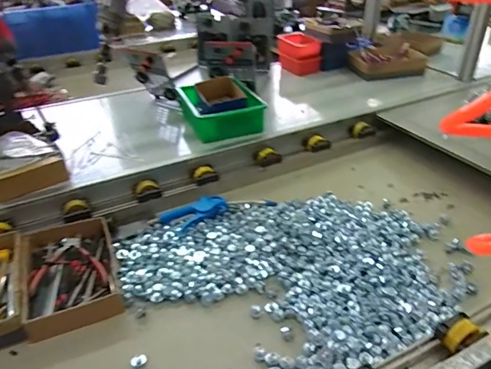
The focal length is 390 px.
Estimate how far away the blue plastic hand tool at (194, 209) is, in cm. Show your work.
Edge pixels: (162, 224), (225, 200)
True size parallel to the image plane ≈ 14.2 cm
Size in pixels = sqrt((225 - 162)^2 + (224 - 200)^2) = 67 px
Distance from the camera = focal length * true size / size in pixels = 390 * 14.2 / 67 = 82.7 cm
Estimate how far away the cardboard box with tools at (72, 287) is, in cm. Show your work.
Edge pixels: (51, 227), (75, 329)
True size parallel to the image plane ≈ 18.7 cm
Size in pixels = sqrt((75 - 51)^2 + (329 - 227)^2) = 105 px
Distance from the camera = focal length * true size / size in pixels = 390 * 18.7 / 105 = 69.5 cm
